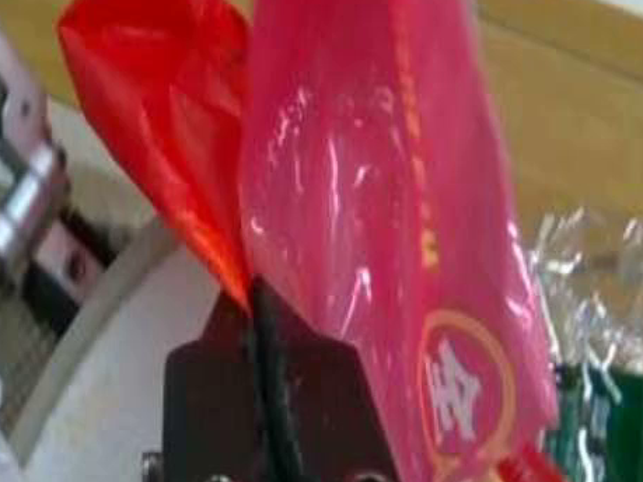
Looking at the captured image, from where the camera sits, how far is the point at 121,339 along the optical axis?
0.132 m

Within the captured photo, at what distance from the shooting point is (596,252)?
0.269 m

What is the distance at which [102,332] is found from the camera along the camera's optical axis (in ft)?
0.437

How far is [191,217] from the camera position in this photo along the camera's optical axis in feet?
0.446

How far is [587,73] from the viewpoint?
0.868 feet

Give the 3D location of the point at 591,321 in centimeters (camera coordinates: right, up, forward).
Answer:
(9.5, -2.3, 26.8)

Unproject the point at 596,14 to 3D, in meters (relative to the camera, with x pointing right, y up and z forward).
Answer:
(0.092, 0.057, 0.263)

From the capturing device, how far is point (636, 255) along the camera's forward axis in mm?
268

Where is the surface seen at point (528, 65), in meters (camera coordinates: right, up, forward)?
(0.071, 0.046, 0.266)

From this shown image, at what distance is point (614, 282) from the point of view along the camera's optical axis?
268mm

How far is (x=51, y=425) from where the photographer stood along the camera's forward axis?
128 millimetres

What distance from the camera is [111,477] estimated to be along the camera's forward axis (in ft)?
0.424
